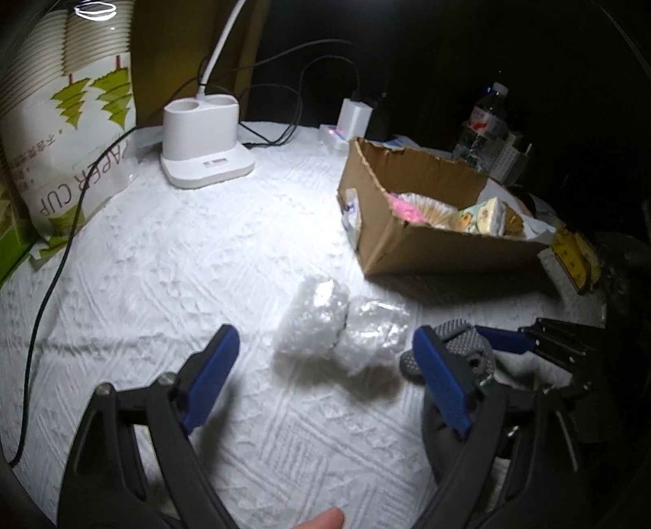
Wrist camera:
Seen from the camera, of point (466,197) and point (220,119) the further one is point (466,197).
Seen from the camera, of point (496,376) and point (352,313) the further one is point (496,376).
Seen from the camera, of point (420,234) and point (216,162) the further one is point (216,162).
